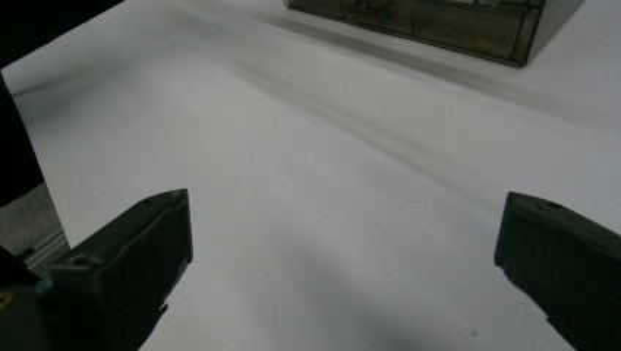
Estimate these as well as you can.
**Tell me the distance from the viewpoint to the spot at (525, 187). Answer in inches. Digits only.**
6.0

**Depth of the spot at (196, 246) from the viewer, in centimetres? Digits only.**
18.5

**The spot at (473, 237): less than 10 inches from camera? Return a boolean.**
True

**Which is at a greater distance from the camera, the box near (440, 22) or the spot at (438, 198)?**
box near (440, 22)

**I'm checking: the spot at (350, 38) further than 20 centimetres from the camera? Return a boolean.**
True

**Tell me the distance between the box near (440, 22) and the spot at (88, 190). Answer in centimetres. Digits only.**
28.7

